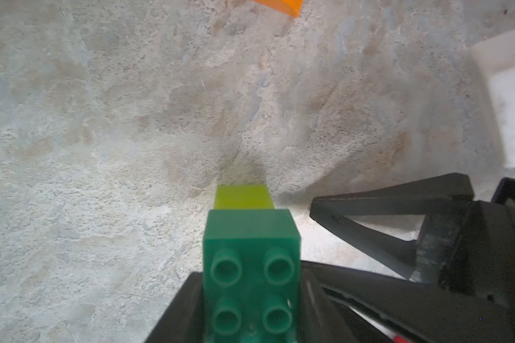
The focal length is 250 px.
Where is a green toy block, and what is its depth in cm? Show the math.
Location: (251, 242)
Opposite edges: (203, 280), (299, 280)
Span in pixels = 299 - 203 = 96 px
Real span: about 3.0 cm
Distance from the camera = focal length * real span / span in pixels = 250 * 3.0 / 96 = 7.8 cm
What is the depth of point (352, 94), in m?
0.145
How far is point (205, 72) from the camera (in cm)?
13.8
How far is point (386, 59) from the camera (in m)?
0.140
